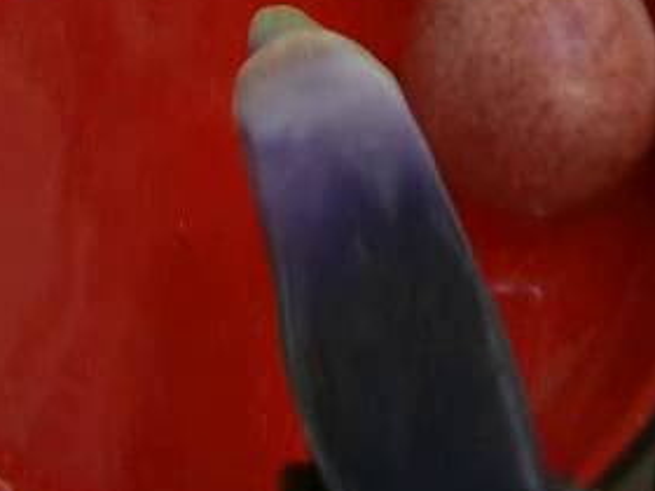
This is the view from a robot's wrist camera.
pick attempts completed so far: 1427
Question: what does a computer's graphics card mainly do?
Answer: renders images for the display

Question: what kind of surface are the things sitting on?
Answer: a shiny red surface

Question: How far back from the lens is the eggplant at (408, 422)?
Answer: roughly 17.2 cm

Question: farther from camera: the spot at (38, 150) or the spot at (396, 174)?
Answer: the spot at (38, 150)

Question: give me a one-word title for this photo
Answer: produce

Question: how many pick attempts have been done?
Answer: 1427 pick attempts have been completed so far.

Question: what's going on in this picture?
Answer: a long dark purple object with a pale, greenish tip, maybe an eggplant, is seen close up against a shiny red surface, with a round speckled pinkish thing next to it.

